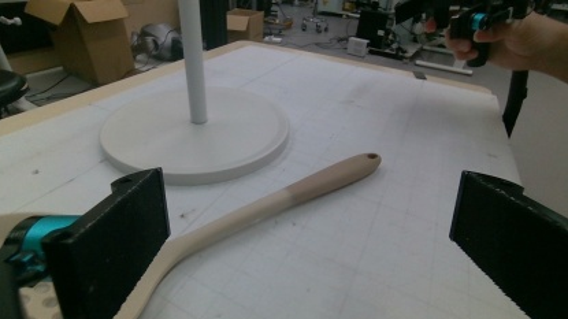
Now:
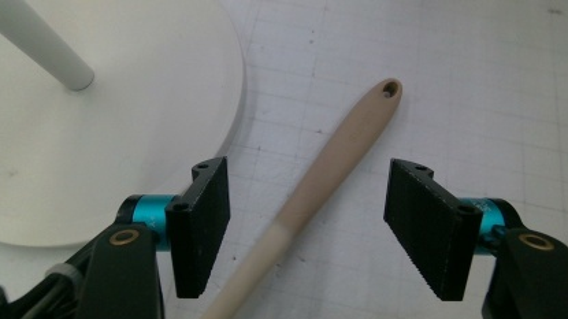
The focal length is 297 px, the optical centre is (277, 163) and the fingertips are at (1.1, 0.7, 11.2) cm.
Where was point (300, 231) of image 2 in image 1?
[298, 202]
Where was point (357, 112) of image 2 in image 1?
[349, 160]
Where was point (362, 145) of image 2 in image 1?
[348, 173]
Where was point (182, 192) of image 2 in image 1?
[228, 169]
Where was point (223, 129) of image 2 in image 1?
[266, 152]
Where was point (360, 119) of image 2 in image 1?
[349, 162]
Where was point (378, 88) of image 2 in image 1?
[364, 154]
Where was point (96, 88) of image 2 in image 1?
[205, 125]
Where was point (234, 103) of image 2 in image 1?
[275, 146]
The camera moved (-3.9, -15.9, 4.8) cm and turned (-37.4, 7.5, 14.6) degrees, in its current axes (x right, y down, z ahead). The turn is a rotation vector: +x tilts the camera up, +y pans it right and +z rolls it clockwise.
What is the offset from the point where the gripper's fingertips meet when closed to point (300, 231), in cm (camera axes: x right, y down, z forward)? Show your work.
Same point in image 1: (298, 202)
Lens distortion: small
With the camera's turn undone = (298, 202) rotated by (37.4, -7.5, -14.6) degrees = (241, -8)
Shift in y = -8 - 231 = -239 px
Pixels from centre = -8 - 163 = -171 px
Depth = (focal length × move down - pixels from centre × move ahead) / shift = (297 × (-15.9) - (-171) × 4.8) / (-239) = (-4722.3 - (-820.8)) / (-239) = -3901.5 / (-239) = 16.3 cm
Right of the camera = (x - centre x) × depth / focal length = (300 - 277) × 16.3 / 297 = 1.3 cm
Down from the camera = (y - centre y) × depth / focal length = (231 - 163) × 16.3 / 297 = 3.7 cm
Offset = (right, down, depth) - fingertips = (1.3, 3.7, 16.3) - (1.1, 0.7, 11.2) = (0.2, 3.0, 5.1) cm
Between the fingers? no
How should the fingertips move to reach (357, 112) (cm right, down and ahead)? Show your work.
Same point in image 1: (349, 160)
Lens distortion: small
With the camera's turn undone = (349, 160) rotated by (37.4, -7.5, -14.6) degrees = (289, -84)
Shift in y = -84 - 112 = -196 px
Pixels from centre = -84 - 163 = -247 px
Depth = (focal length × move down - pixels from centre × move ahead) / shift = (297 × (-15.9) - (-247) × 4.8) / (-196) = (-4722.3 - (-1185.6)) / (-196) = -3536.7 / (-196) = 18.0 cm
Right of the camera = (x - centre x) × depth / focal length = (357 - 277) × 18.0 / 297 = 4.8 cm
Down from the camera = (y - centre y) × depth / focal length = (112 - 163) × 18.0 / 297 = -3.1 cm
Offset = (right, down, depth) - fingertips = (4.8, -3.1, 18.0) - (1.1, 0.7, 11.2) = (3.7, -3.8, 6.8) cm
Between the fingers? no
